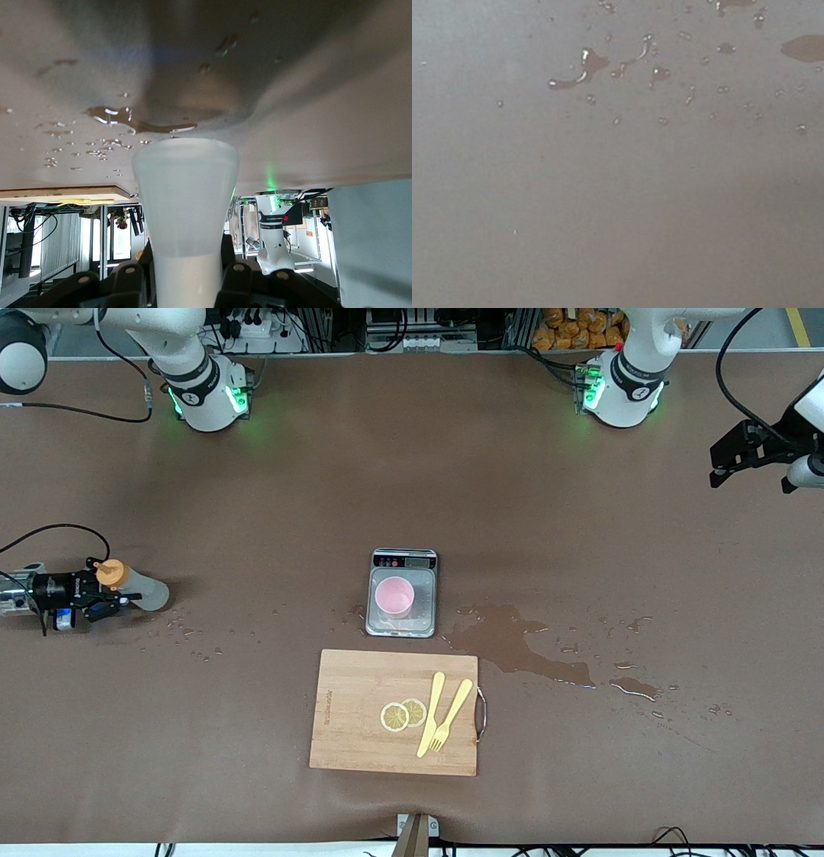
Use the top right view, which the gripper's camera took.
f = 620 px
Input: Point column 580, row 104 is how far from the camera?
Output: About 0.626 meters from the camera.
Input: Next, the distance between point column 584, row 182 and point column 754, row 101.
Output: The distance is about 0.191 meters.
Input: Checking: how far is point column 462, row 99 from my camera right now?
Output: About 0.631 meters from the camera.
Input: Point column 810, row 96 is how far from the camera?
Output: About 0.614 meters.
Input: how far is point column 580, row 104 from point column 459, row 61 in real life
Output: approx 0.128 meters
